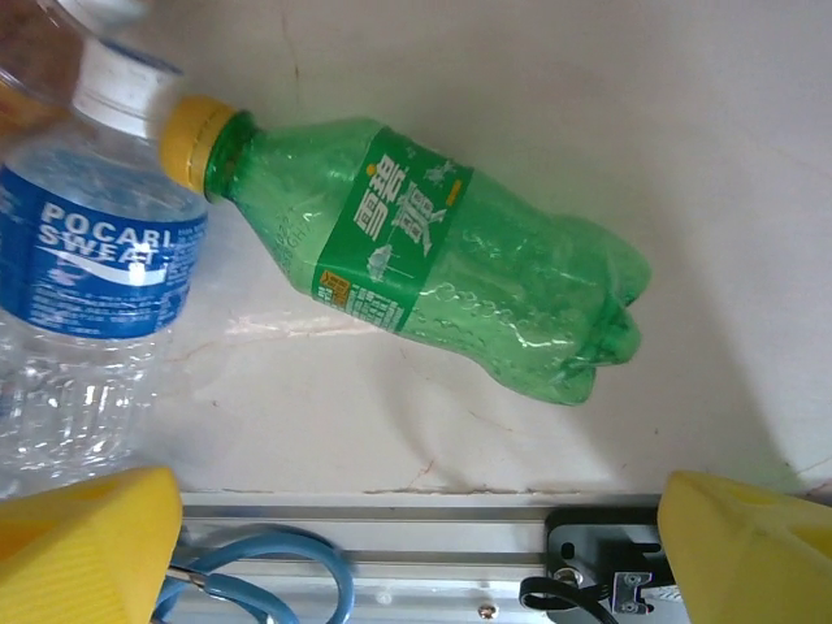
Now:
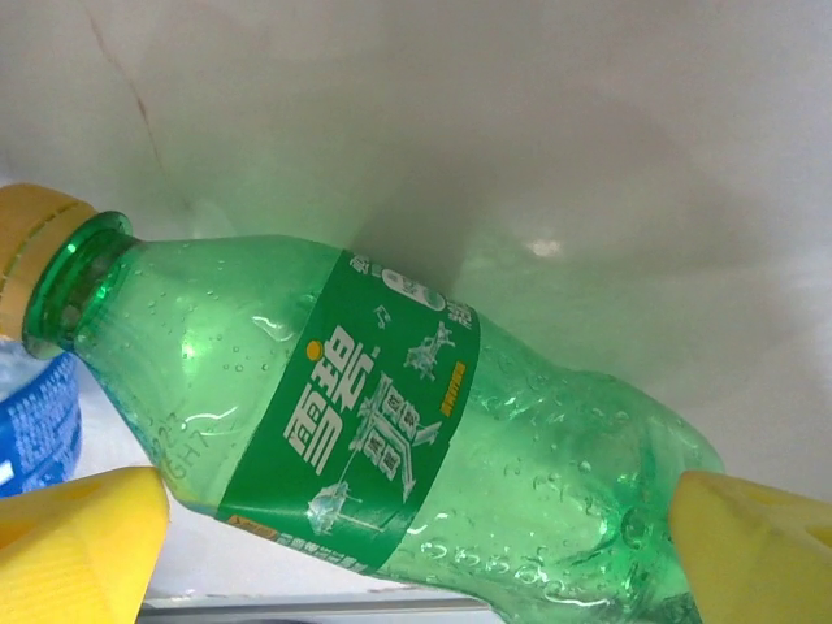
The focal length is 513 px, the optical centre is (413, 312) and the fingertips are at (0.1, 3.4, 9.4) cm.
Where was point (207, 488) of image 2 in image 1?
[309, 253]
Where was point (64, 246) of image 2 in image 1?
[221, 132]
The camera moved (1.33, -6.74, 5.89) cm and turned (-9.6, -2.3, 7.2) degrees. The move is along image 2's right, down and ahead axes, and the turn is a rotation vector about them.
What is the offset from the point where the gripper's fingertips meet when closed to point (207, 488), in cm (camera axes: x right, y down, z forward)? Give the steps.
Same point in image 1: (309, 253)
Lens distortion: small
Corrected for the turn = (309, 253) rotated by (9.6, 2.3, -7.2) degrees = (315, 177)
Shift in y = 177 - 488 = -311 px
Pixels from centre = 177 - 312 = -135 px
Depth = (focal length × move down - pixels from centre × move ahead) / shift = (513 × (-6.74) - (-135) × 5.89) / (-311) = (-3457.62 - (-795.15)) / (-311) = -2662.47 / (-311) = 8.6 cm
Right of the camera = (x - centre x) × depth / focal length = (207 - 413) × 8.6 / 513 = -3.5 cm
Down from the camera = (y - centre y) × depth / focal length = (488 - 312) × 8.6 / 513 = 3.0 cm
Offset = (right, down, depth) - fingertips = (-3.5, 3.0, 8.6) - (0.1, 3.4, 9.4) = (-3.6, -0.4, -0.8) cm
Is that point where the fingertips would close? maybe
